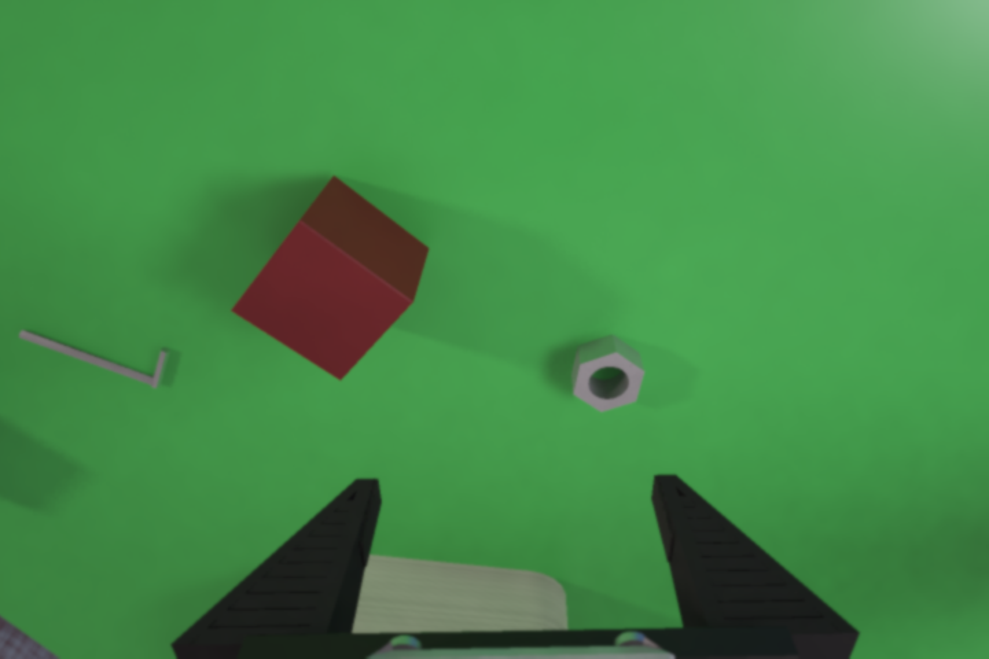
In this wrist-cam shot, should you move up or down to point straight at the block?
a: up
b: down
-> a
To line the tool tip up with the spot at pixel (29, 3), do you move up or down in the image?
a: down
b: up
-> b
distance left right from fingers to the hex key?
a: 169 mm to the left
b: 169 mm to the right
-> a
From this vantage point, how far off is the nut?
a: 270 mm
b: 180 mm
-> a
What left-right and up-down translation of the end effector aligns it with the spot at pixel (59, 24), leaving depth alone?
a: 141 mm to the left, 85 mm down
b: 141 mm to the left, 85 mm up
c: 141 mm to the right, 85 mm up
d: 141 mm to the right, 85 mm down
-> b
